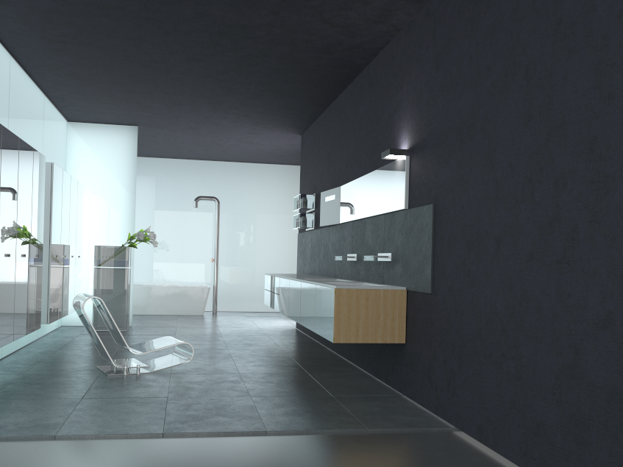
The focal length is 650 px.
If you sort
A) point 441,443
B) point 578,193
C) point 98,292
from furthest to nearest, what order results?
point 98,292
point 441,443
point 578,193

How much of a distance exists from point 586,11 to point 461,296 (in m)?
2.31

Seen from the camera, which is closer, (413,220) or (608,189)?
(608,189)

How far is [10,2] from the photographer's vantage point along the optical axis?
21.3ft

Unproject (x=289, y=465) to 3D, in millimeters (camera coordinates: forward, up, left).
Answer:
(4178, -1509, 143)

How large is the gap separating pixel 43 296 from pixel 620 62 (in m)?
7.74

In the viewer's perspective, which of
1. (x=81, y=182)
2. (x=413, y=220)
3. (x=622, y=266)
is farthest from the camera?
(x=81, y=182)

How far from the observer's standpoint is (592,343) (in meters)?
3.53

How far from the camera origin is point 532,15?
4331 mm

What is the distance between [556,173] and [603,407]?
54.8 inches

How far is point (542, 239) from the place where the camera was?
13.4 ft

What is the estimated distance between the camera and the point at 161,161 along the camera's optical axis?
16.1 m

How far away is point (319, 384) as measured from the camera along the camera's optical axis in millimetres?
6895

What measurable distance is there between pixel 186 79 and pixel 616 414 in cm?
731

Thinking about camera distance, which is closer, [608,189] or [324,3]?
[608,189]

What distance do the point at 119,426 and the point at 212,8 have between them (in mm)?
4061

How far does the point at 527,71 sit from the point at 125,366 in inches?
203

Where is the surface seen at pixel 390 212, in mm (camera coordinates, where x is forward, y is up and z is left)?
(6996, 226, -849)

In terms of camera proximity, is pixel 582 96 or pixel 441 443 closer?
pixel 582 96

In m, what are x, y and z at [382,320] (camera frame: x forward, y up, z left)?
(6.40, -0.86, -0.70)

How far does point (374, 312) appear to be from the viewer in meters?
6.39

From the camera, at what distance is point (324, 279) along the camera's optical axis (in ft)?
29.5

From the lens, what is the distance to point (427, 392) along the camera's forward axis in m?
5.83
